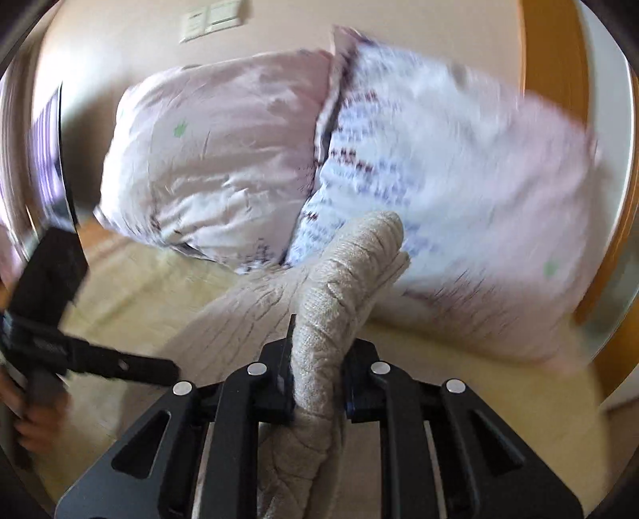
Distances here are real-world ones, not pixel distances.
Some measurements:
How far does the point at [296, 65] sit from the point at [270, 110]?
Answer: 7.7 centimetres
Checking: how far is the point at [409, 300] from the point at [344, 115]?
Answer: 23.5 centimetres
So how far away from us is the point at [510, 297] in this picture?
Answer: 20.1 centimetres
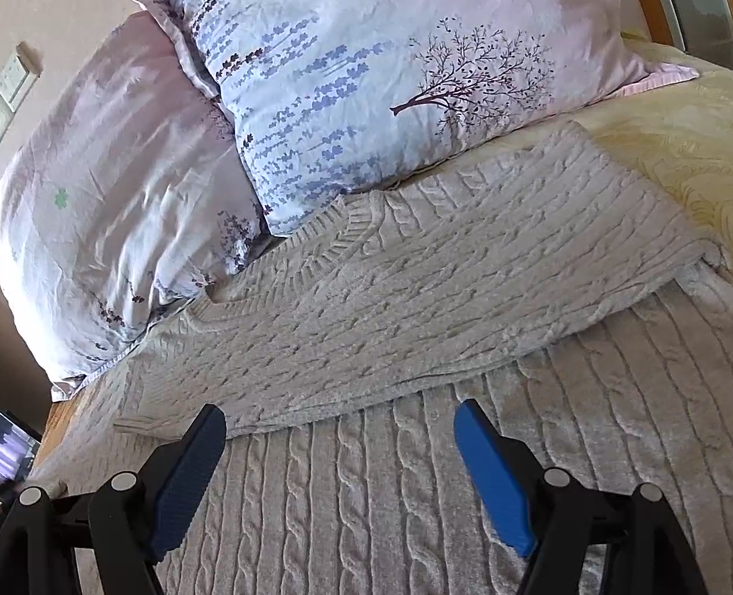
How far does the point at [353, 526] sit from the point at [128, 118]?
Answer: 40.3 centimetres
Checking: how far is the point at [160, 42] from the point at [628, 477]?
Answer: 49.0 centimetres
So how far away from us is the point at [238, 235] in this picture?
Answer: 34.0 centimetres
